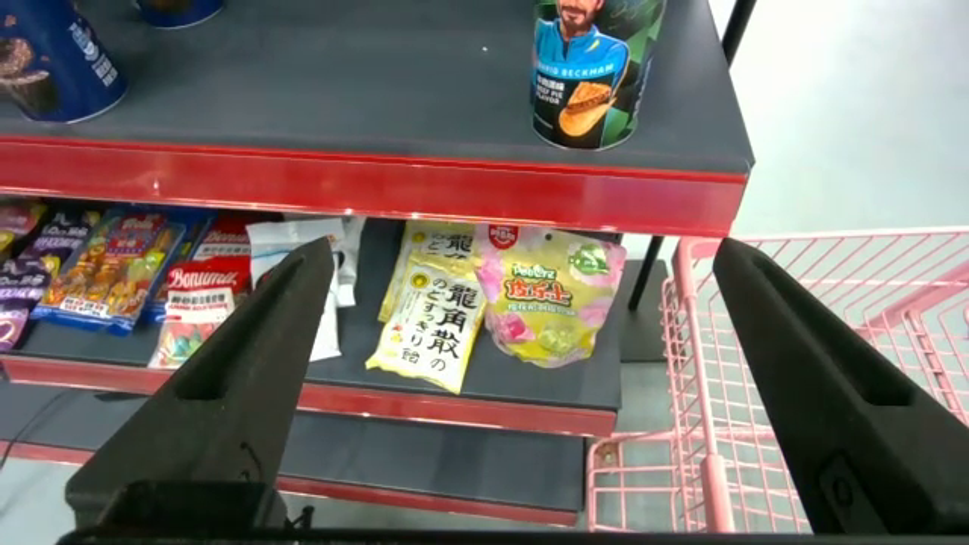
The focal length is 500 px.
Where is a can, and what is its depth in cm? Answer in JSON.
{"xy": [597, 35], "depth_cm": 22.3}
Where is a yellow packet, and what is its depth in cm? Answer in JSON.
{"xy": [547, 270], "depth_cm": 54.9}
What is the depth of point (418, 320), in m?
0.673
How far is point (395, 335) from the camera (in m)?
0.664
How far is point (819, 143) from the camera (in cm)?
167.2
